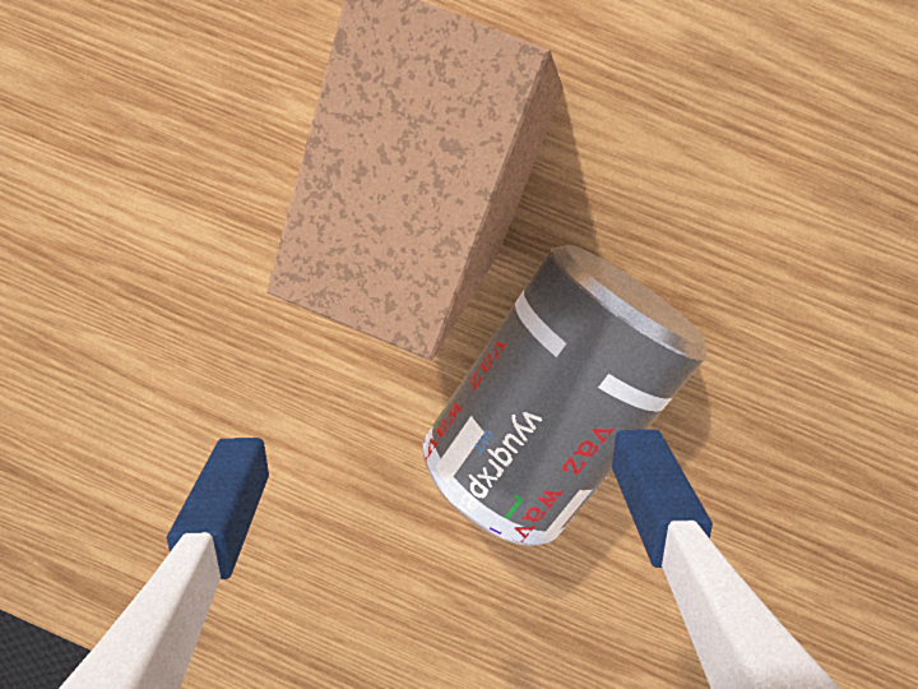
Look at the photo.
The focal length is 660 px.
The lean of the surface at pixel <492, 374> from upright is 35 degrees.
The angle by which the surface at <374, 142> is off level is 0 degrees.
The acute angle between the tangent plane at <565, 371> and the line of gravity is 74 degrees.
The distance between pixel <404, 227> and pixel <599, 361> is 10.7 centimeters.
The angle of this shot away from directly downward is 21 degrees.
